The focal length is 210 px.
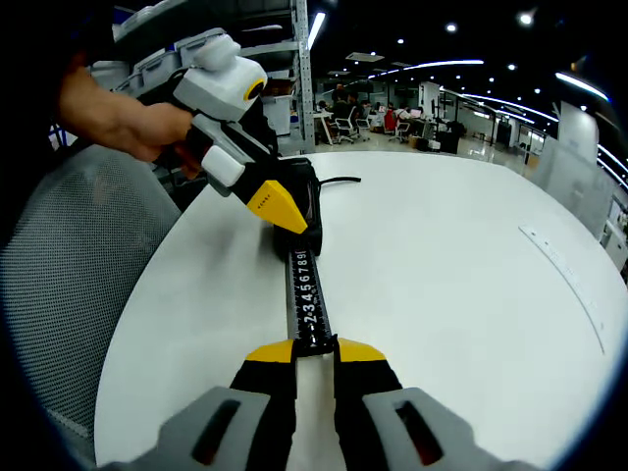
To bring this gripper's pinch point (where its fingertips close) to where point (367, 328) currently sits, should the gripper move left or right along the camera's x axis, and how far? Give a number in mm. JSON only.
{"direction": "right", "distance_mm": 33}

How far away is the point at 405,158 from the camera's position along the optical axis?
52.1 centimetres

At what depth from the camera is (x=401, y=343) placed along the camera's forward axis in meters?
0.129

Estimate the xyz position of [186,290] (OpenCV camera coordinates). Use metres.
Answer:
(-0.131, 0.049, 0.175)

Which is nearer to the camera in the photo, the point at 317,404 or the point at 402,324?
the point at 317,404

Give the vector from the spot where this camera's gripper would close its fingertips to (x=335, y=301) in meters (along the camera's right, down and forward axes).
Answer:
(0.010, -0.013, 0.039)

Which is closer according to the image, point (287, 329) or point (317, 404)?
point (317, 404)

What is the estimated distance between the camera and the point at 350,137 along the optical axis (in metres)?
4.119

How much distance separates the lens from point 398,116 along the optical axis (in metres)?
4.135

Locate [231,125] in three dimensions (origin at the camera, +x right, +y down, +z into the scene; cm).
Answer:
(-9.5, -12.9, 18.7)

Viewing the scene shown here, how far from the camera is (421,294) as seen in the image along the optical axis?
0.162 metres

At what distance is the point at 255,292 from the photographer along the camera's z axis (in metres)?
0.174

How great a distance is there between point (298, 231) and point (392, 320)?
0.343ft

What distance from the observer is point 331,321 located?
15.0 centimetres

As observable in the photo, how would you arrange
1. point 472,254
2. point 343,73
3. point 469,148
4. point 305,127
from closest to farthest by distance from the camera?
point 472,254, point 305,127, point 469,148, point 343,73

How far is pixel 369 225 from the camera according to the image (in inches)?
9.94

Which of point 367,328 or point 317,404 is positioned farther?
point 367,328

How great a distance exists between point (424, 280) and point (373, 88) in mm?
6594

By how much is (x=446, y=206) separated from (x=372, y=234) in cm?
16.4

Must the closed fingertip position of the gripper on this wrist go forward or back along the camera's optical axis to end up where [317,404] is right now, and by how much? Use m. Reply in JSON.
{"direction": "back", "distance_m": 0.027}

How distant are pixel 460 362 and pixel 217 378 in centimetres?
17.5

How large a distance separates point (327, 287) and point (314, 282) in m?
0.025

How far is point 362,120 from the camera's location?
4.199 metres

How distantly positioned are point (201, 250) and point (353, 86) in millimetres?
6494

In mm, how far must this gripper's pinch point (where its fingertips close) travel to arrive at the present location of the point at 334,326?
22

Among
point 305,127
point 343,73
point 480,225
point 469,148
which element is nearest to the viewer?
point 480,225

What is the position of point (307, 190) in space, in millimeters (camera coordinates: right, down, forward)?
(-9, -46, 179)
